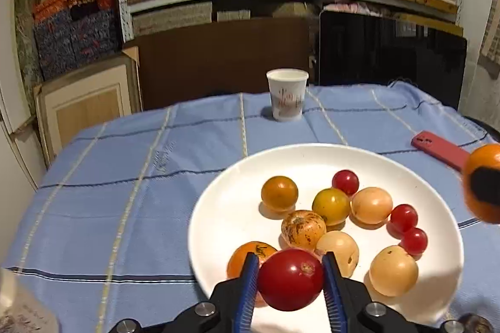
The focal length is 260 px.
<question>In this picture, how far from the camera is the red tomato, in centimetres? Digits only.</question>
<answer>10.6</answer>
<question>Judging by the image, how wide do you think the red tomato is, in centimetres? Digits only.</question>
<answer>3.0</answer>
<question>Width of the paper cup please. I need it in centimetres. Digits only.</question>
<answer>6.1</answer>
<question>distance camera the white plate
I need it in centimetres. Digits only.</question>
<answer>26.0</answer>
